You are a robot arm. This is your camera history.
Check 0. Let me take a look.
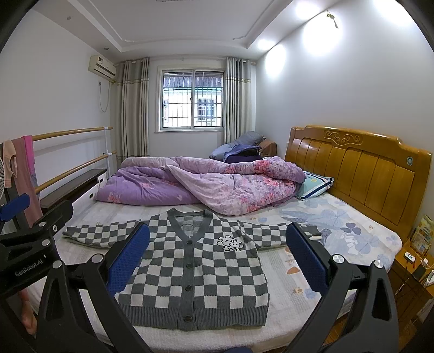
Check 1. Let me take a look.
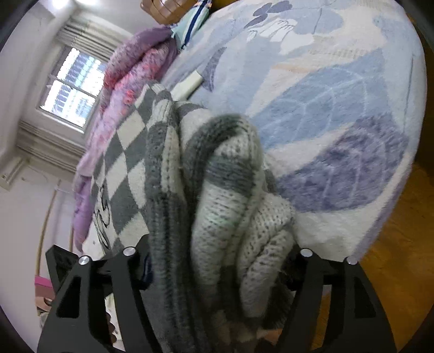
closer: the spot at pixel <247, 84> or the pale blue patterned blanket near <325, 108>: the pale blue patterned blanket near <325, 108>
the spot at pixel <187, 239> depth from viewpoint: 0.3 ft
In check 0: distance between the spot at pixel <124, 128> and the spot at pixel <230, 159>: 7.3 ft
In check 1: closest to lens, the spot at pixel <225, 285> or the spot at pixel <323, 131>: the spot at pixel <225, 285>
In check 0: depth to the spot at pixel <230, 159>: 8.3 ft
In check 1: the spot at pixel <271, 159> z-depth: 0.6 ft
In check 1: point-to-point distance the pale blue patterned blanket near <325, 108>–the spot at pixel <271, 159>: 0.3 ft
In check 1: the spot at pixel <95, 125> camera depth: 3.4 ft
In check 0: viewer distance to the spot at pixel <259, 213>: 3.5 ft
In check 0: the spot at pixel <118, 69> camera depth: 8.5 ft
